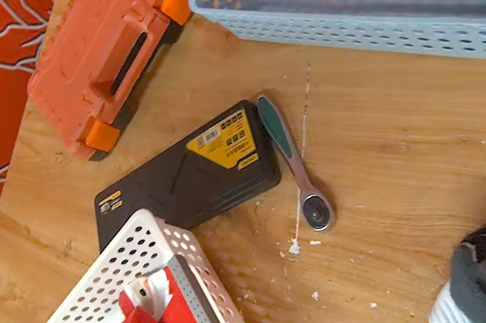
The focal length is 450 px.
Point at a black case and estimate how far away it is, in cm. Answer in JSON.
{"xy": [217, 169], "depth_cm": 46.7}
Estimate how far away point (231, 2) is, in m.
0.494
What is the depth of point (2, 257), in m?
0.730
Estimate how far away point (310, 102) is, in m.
0.446
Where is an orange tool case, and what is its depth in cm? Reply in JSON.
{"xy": [129, 12], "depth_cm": 56.9}
